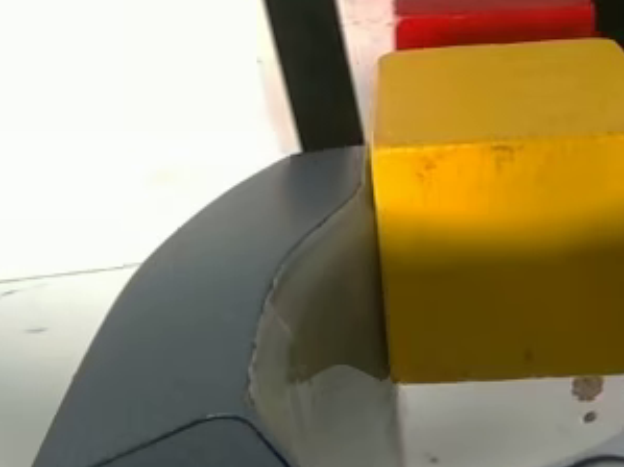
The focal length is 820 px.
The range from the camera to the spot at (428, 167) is 4.0 in.
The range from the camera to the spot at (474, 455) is 11.4 in.
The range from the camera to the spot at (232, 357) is 3.3 in.
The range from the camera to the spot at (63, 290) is 10.3 in.
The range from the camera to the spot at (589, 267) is 4.1 in.
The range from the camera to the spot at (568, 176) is 3.9 in.
